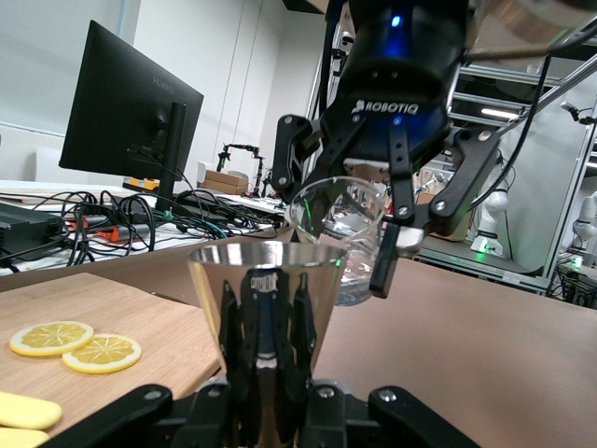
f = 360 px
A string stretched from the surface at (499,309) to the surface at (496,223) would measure 170.2 cm.
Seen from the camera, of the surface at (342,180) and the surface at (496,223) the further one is the surface at (496,223).
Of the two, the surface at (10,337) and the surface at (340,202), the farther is the surface at (10,337).
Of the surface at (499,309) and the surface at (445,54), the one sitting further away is the surface at (499,309).
